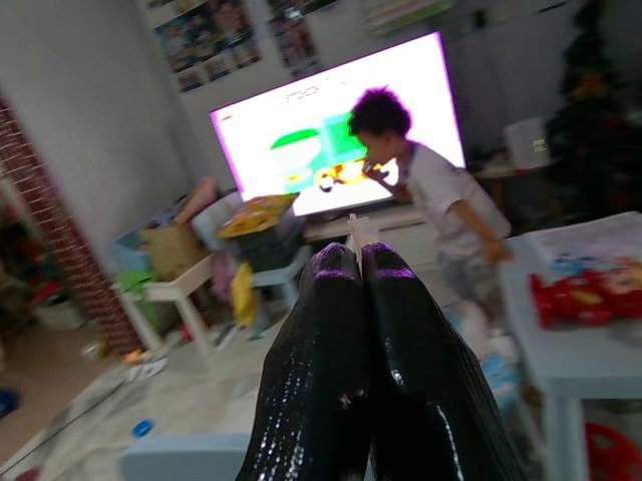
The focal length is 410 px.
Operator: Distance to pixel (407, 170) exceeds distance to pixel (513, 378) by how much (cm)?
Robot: 28.3cm
